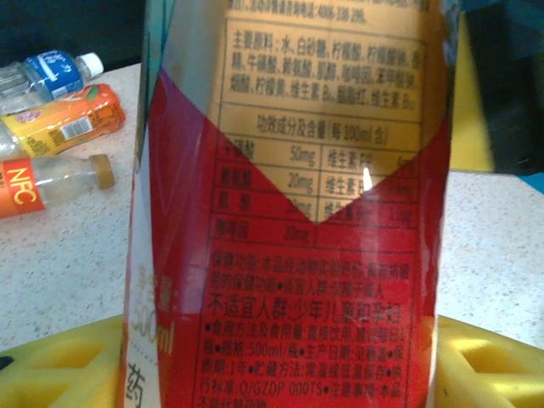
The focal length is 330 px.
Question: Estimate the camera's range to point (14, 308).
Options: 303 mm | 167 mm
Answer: 303 mm

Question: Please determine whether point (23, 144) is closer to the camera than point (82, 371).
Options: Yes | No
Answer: No

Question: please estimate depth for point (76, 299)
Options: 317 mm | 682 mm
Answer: 317 mm

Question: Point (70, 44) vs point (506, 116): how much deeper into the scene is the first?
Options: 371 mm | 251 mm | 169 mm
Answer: 371 mm

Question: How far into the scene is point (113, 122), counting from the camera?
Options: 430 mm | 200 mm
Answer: 430 mm

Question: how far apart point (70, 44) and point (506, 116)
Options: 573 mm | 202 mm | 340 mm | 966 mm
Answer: 573 mm

